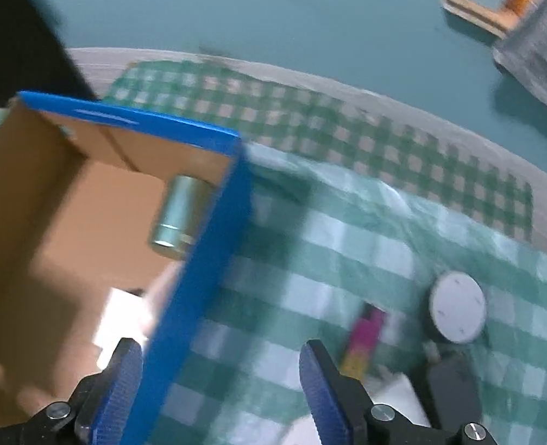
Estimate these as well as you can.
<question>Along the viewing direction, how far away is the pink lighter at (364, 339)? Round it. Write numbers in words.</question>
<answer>ten inches</answer>
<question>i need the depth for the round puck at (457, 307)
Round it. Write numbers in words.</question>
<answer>nine inches</answer>
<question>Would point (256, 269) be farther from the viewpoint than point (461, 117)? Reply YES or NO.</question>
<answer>NO</answer>
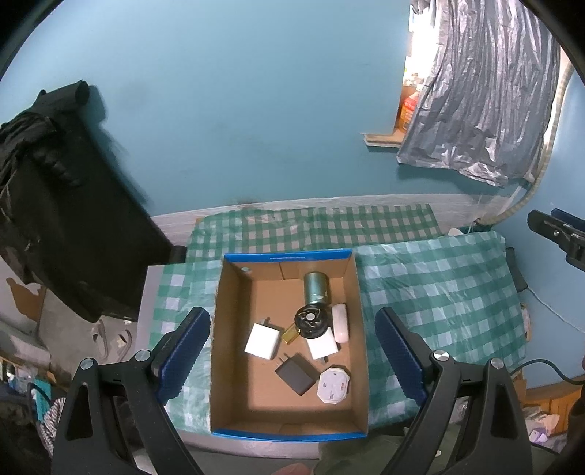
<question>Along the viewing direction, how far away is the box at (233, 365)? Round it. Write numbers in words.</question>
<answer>fifteen inches</answer>
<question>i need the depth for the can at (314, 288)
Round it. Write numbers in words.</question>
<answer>sixteen inches</answer>
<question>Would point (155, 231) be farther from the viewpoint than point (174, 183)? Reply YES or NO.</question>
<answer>YES</answer>
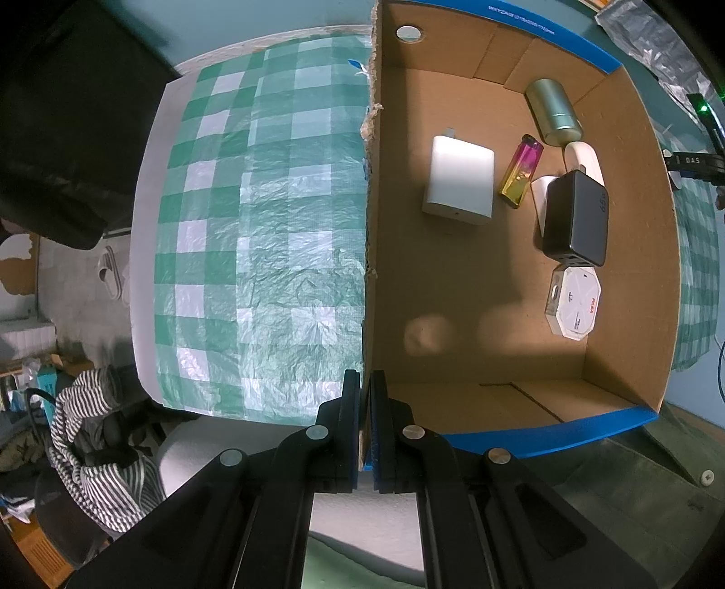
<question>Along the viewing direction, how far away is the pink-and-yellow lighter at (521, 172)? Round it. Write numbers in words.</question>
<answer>eight inches</answer>
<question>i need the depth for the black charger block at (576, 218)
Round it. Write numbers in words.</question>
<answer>six inches</answer>
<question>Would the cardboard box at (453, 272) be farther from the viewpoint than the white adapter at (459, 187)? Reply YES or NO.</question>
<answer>YES</answer>
